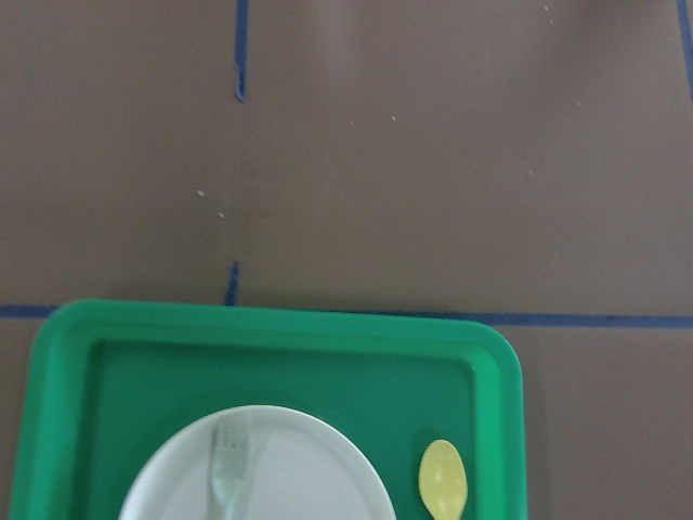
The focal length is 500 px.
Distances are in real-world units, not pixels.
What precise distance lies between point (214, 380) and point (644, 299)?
1.132 feet

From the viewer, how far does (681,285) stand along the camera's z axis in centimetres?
41.1

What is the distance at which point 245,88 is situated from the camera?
1.378 feet

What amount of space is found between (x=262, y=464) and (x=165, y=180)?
9.02 inches

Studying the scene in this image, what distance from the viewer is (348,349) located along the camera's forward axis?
379 millimetres

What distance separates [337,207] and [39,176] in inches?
9.27

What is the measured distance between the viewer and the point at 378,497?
1.134 ft

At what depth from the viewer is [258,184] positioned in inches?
15.92

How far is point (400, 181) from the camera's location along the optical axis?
1.355 ft

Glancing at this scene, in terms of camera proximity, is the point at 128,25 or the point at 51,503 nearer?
the point at 51,503

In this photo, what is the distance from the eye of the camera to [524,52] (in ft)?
1.46

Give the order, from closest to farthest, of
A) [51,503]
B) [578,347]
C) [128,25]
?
[51,503], [578,347], [128,25]

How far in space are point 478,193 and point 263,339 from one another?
8.25 inches

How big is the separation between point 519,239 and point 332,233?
152 mm

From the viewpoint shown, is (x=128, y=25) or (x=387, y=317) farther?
(x=128, y=25)

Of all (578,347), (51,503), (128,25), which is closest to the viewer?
(51,503)

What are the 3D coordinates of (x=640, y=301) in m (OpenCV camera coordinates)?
(0.238, 0.032, 0.406)

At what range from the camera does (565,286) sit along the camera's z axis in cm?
40.4

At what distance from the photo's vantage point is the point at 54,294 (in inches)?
14.87

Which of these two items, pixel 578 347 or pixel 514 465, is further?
pixel 578 347

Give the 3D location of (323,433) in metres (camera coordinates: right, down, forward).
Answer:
(-0.016, 0.121, 0.353)

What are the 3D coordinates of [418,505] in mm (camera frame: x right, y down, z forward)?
(52, 175, 362)

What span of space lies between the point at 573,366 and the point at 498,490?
0.11 metres
